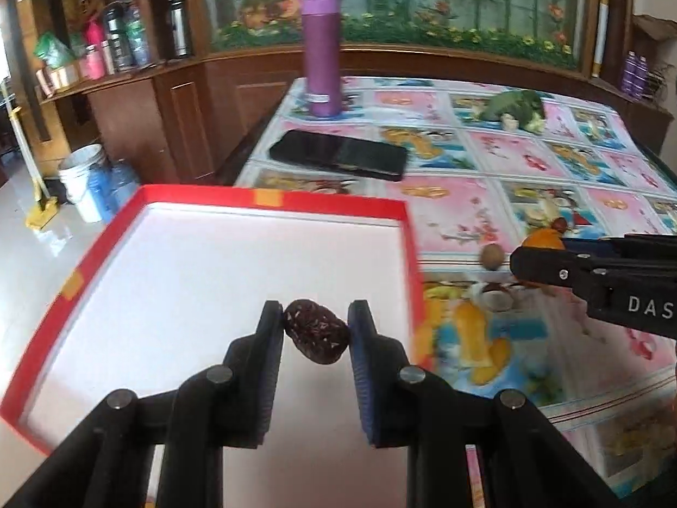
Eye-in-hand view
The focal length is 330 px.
Which would need the smaller protective sleeve, the tall purple plastic flask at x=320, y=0 or the dark wrinkled date?
Answer:
the dark wrinkled date
If the rule is 'grab the tall purple plastic flask unless it is farther from the camera than the dark wrinkled date', should the tall purple plastic flask be grabbed?
Answer:
no
Is it correct to say that the tall purple plastic flask sits farther from the camera than the dark wrinkled date?
Answer:
yes
If someone wrote a plus sign in front of their answer for the length of the tall purple plastic flask minus the length of the dark wrinkled date, did they err?
Answer:
no
